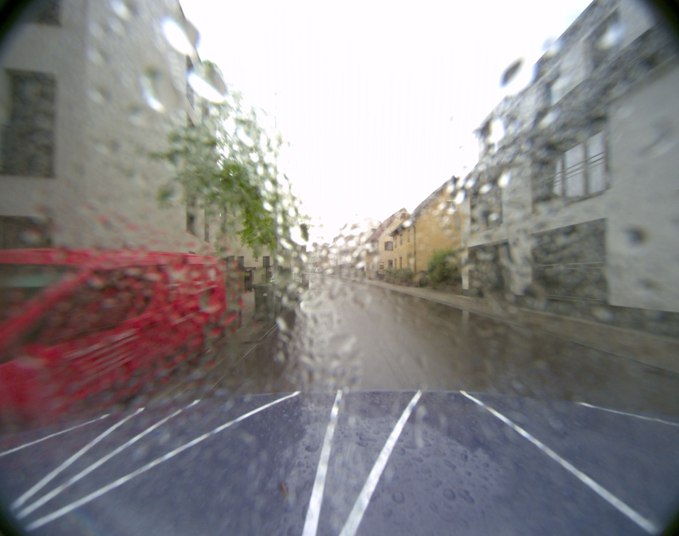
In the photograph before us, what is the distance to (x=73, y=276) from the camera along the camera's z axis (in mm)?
2212

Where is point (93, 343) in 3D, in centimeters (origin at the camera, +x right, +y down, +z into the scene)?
(-205, 60, 198)

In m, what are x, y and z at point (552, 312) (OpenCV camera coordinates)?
(6.76, 1.33, 7.63)

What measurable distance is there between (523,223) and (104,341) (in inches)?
440

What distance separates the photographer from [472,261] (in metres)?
12.2

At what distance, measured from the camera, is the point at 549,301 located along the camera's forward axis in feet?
25.6

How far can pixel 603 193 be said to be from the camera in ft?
21.3

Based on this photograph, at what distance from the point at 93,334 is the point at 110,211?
6315 mm

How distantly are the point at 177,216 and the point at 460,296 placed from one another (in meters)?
14.8

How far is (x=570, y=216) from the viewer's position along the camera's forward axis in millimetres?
6890

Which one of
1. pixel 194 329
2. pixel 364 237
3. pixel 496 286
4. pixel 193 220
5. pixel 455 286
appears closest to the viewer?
pixel 194 329

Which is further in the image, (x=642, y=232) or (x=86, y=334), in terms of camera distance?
(x=642, y=232)

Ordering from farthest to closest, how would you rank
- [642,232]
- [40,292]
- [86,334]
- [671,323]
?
[642,232] > [671,323] > [86,334] > [40,292]

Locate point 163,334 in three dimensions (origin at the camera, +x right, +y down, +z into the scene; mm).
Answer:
(-2153, 777, 2896)

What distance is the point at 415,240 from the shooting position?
70.9 ft

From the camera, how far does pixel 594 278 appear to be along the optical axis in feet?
21.1

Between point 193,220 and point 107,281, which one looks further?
point 193,220

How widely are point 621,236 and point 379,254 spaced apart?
28668 mm

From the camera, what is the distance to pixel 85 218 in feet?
18.1

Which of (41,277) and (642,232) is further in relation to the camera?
(642,232)

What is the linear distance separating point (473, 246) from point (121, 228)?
13945 millimetres

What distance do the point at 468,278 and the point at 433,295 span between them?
2.46 meters

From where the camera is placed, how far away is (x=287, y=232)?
1173cm
